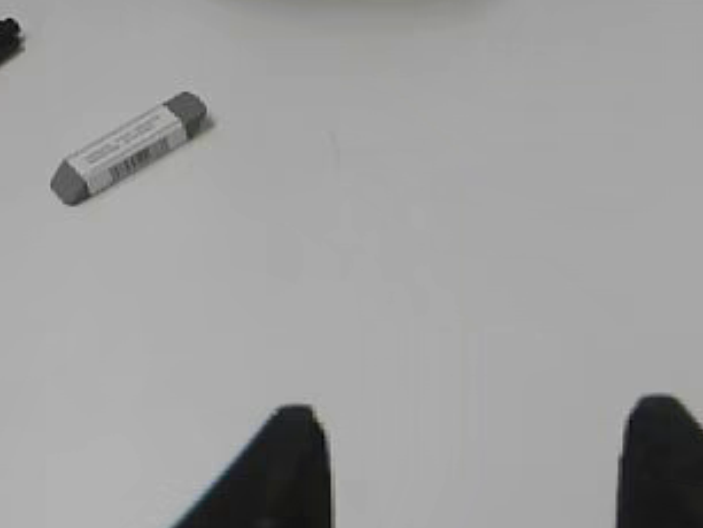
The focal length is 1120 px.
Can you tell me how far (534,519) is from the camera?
0.35 meters

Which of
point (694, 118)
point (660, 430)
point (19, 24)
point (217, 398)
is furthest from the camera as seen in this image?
point (19, 24)

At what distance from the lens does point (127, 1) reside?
0.52 m

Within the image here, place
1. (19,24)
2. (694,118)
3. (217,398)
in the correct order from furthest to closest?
1. (19,24)
2. (694,118)
3. (217,398)

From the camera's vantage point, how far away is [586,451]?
36.8 centimetres

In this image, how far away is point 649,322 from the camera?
39.7 cm

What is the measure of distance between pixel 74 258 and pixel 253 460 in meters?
0.34

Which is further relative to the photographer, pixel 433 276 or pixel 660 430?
pixel 433 276

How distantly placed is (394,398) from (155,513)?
84 mm

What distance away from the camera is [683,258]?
1.356 feet

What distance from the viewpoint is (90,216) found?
0.45 m

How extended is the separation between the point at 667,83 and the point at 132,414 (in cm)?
25.5

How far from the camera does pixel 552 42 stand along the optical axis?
489mm

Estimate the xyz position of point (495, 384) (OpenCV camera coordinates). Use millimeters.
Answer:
(49, 42, 386)

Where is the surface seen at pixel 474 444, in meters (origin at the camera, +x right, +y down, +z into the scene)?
(0.041, 0.060, 0.373)

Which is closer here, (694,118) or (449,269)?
(449,269)

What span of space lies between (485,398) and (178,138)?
0.553 ft

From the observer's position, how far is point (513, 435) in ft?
1.23

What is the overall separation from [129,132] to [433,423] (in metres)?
0.17

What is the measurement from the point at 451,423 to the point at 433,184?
0.11m

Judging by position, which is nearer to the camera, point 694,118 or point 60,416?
point 60,416

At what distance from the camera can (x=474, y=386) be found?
0.39 m

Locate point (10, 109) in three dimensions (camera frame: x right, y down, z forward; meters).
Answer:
(-0.137, -0.063, 0.482)
